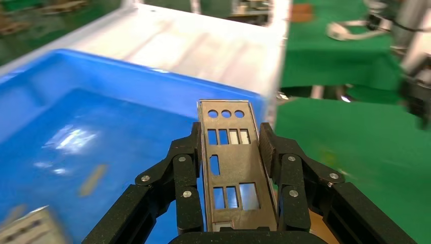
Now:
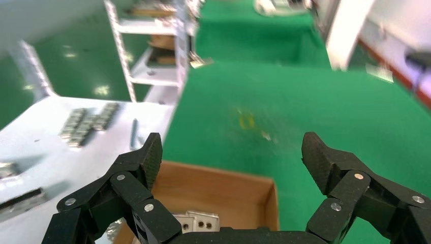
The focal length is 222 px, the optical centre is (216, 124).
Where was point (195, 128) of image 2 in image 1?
hidden
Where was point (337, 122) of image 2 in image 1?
[406, 165]
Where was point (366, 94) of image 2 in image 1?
out of view
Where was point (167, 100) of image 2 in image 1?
hidden
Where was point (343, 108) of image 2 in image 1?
[414, 152]
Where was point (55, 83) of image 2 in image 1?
hidden
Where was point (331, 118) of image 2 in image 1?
[401, 160]
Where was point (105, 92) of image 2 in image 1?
hidden
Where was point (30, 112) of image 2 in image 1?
hidden
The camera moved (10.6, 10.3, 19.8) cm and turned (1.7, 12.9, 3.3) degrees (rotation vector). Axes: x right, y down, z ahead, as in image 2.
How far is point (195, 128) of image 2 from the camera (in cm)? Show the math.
Match in image 1: hidden, so can't triangulate
Depth ≈ 44.0 cm
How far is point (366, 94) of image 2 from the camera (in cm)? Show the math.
Match in image 1: out of view, so can't triangulate
Depth ≈ 53.5 cm
